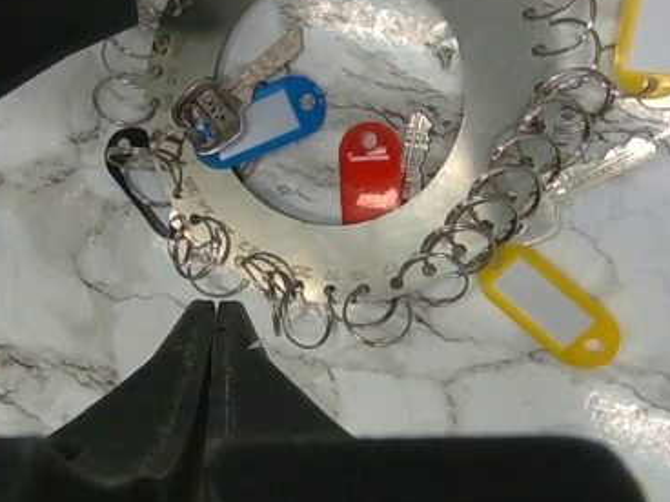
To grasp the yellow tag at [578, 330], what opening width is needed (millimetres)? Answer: approx. 21 millimetres
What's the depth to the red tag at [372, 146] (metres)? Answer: approx. 0.240 metres
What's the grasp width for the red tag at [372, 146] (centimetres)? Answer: approx. 2.0 centimetres
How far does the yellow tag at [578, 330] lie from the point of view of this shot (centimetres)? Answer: approx. 22.6 centimetres
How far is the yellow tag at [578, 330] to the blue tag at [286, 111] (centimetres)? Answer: approx. 11.9 centimetres
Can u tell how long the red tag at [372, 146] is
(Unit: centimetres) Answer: approx. 3.2 centimetres
